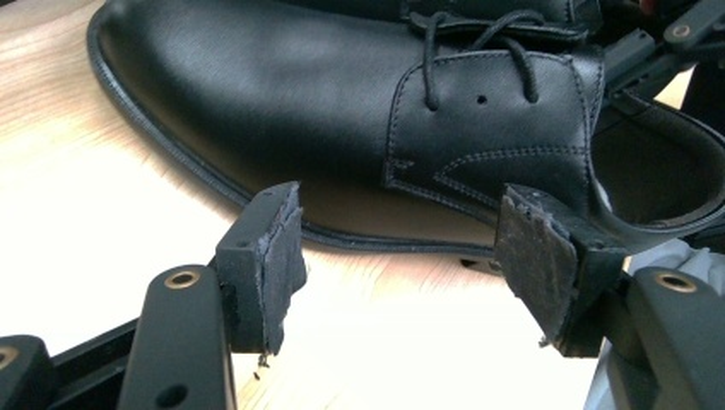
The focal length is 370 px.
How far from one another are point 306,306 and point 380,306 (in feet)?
0.121

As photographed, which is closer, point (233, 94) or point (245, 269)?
point (245, 269)

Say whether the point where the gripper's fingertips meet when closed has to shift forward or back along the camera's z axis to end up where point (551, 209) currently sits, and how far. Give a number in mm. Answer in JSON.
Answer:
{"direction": "back", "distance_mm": 26}

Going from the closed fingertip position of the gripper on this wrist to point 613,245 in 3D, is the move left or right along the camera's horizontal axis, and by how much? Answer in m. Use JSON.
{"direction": "right", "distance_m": 0.037}

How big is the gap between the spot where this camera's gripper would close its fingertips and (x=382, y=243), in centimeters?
6.5

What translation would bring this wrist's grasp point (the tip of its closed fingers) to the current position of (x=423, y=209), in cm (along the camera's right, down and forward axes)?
(1.5, 0.0, 4.1)

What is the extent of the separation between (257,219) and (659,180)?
0.609ft

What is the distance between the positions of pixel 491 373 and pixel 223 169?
0.168 m

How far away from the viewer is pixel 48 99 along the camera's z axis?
164 millimetres

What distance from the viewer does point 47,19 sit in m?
0.175

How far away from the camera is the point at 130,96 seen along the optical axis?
0.160 metres

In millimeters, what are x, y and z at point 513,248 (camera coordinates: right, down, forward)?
(39, 11, 96)

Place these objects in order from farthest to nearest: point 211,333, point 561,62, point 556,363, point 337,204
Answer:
point 556,363 > point 337,204 > point 561,62 > point 211,333

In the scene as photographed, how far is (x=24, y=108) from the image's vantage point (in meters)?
0.159

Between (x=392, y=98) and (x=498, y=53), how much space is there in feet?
0.136

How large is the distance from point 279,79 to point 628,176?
170 millimetres

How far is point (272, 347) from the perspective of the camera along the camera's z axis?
0.264ft

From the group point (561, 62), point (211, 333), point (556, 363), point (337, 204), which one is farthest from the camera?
point (556, 363)

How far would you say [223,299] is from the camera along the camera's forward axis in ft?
0.232

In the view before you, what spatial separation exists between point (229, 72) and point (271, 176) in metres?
0.044

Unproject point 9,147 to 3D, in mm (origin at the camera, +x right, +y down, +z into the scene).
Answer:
(-146, -24, 152)

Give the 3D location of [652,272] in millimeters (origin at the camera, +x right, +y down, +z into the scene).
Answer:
(53, 12, 67)

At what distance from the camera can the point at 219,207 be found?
0.174m

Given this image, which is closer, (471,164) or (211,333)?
(211,333)

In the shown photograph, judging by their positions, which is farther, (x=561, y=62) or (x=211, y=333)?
(x=561, y=62)

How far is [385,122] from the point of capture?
14.0 centimetres

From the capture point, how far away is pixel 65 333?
0.138 meters
